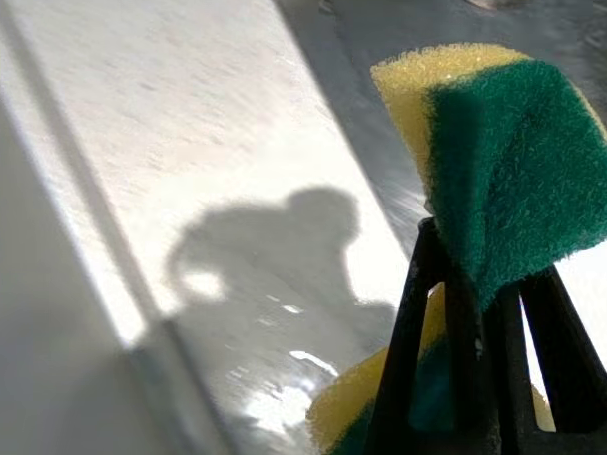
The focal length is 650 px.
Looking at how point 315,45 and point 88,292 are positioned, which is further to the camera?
point 315,45

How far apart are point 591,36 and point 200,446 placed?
0.570m

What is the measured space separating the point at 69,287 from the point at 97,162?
11.8 centimetres

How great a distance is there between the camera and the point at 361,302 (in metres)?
0.430

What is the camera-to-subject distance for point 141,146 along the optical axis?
18.08 inches

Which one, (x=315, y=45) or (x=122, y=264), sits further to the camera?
(x=315, y=45)

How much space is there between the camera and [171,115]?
18.13 inches

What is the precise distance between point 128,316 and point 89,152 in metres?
0.125

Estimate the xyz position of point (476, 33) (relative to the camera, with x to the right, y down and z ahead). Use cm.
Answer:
(18.3, -20.5, 67.3)

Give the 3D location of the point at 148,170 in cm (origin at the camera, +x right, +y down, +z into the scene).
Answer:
(-10.0, -3.7, 45.6)

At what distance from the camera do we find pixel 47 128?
0.422 meters

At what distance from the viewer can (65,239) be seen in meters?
0.397

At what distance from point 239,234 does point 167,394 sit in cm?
11.3

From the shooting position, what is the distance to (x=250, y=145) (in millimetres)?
452

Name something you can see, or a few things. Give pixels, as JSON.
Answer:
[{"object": "folded yellow-and-green sponge", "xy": [522, 158]}]

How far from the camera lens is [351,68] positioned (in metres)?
0.675

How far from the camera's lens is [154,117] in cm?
46.1
